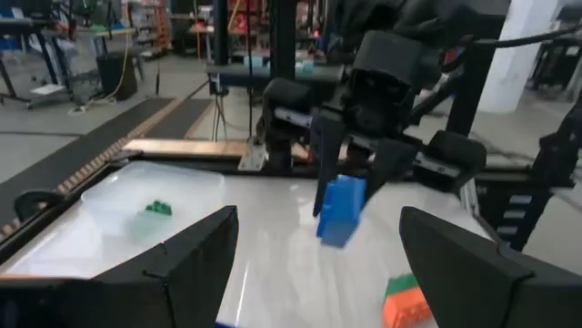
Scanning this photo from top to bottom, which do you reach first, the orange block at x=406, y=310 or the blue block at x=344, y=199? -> The blue block
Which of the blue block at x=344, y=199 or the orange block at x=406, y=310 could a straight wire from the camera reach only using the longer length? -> The orange block
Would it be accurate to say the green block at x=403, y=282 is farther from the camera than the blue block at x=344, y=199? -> Yes
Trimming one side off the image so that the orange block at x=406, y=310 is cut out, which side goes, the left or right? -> Right
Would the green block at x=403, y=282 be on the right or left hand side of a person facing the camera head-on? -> Left
